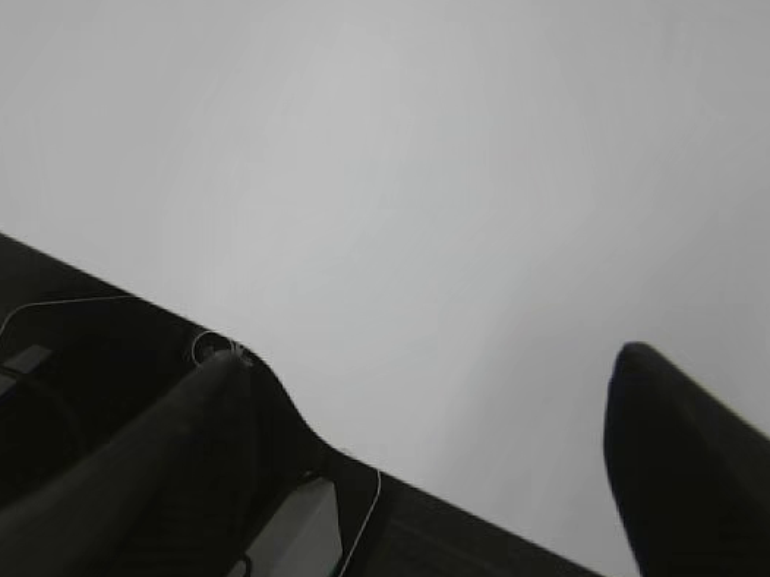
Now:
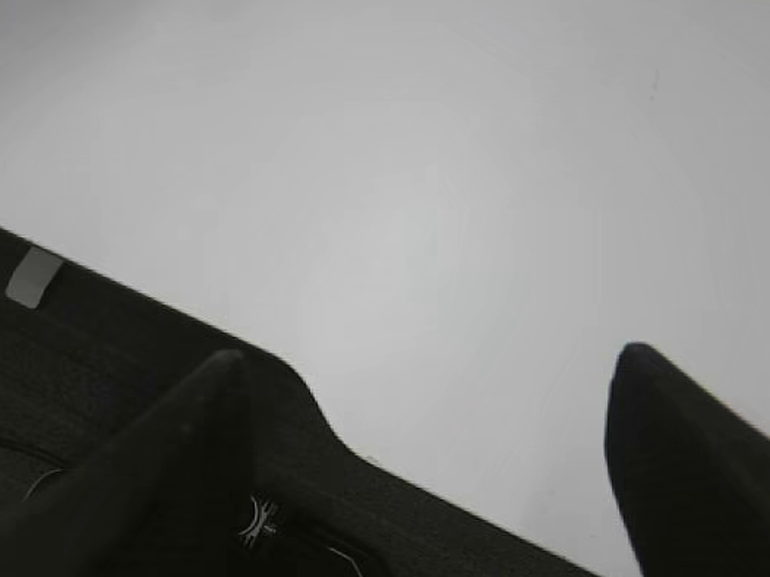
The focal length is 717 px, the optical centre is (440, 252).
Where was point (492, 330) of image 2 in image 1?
[470, 325]
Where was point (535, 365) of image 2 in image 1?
[512, 363]
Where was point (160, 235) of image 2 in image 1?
[103, 208]
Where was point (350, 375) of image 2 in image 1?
[323, 370]
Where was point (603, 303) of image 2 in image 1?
[586, 298]
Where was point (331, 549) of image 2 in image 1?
hidden
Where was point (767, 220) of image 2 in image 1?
[768, 208]
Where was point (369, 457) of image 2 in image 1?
[345, 452]
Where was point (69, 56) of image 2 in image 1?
out of view
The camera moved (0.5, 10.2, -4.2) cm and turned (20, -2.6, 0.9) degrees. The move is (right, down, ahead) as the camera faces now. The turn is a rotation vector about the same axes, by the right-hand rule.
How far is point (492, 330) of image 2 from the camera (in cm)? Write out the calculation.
In image 1: (470, 325)
Lens distortion: small
With the camera's turn undone = (470, 325) rotated by (-20, 2.6, -0.9) degrees = (511, 599)
Shift in y = 599 − 330 = 269 px
Pixels from centre = 599 − 252 = 347 px
Depth = (focal length × move down − pixels from centre × move ahead) / shift = (717 × 10.2 − 347 × (-4.2)) / 269 = (7313.4 − (-1457.4)) / 269 = 8770.8 / 269 = 32.6 cm
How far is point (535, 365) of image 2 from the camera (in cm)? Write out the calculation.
In image 1: (512, 363)
Lens distortion: small
With the camera's turn undone = (512, 363) rotated by (-20, 2.6, -0.9) degrees = (561, 646)
Shift in y = 646 − 365 = 281 px
Pixels from centre = 646 − 252 = 394 px
Depth = (focal length × move down − pixels from centre × move ahead) / shift = (717 × 10.2 − 394 × (-4.2)) / 281 = (7313.4 − (-1654.8)) / 281 = 8968.2 / 281 = 31.9 cm
